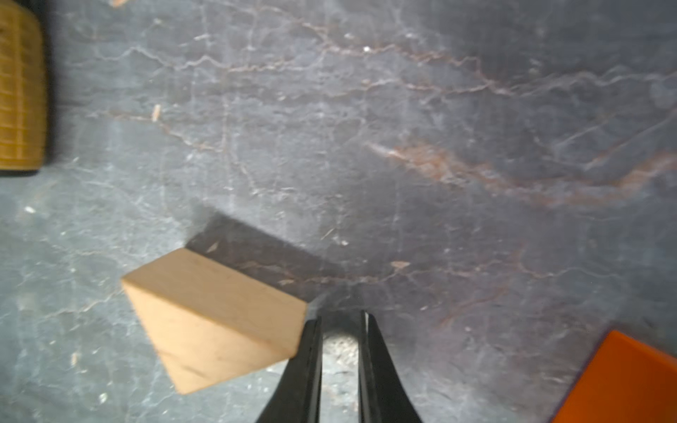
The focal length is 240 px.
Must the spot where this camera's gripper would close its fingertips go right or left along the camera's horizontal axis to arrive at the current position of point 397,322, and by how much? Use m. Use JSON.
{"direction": "right", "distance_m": 0.022}

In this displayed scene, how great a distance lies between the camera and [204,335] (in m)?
0.08

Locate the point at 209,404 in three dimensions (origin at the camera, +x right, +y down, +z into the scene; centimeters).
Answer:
(-5.8, 8.7, 11.1)

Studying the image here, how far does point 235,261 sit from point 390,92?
0.09 metres

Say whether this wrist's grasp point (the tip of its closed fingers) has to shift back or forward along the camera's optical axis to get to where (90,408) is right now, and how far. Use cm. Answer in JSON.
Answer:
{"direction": "forward", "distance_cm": 1.9}

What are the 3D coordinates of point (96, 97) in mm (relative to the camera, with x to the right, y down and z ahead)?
(-94, -40, 94)

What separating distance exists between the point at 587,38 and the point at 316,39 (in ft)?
0.32

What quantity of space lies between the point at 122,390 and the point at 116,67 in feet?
0.44

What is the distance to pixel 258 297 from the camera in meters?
0.09

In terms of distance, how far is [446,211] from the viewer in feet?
0.31

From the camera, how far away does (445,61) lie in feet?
0.29

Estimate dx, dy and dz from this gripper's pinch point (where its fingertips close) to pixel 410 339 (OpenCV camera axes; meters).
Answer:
(0.028, 0.003, 0.008)

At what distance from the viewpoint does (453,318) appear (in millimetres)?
101

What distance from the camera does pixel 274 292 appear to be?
0.319 feet

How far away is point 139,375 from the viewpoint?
11.0 cm

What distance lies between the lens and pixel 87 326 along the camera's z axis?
10.8cm

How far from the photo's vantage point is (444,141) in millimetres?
91

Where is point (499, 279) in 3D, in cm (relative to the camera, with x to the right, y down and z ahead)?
(6.8, 2.9, 9.8)

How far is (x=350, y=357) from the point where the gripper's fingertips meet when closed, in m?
0.02

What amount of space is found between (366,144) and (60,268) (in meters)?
0.14

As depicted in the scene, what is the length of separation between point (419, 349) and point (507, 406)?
0.153 ft

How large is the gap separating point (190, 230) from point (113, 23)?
0.259 feet
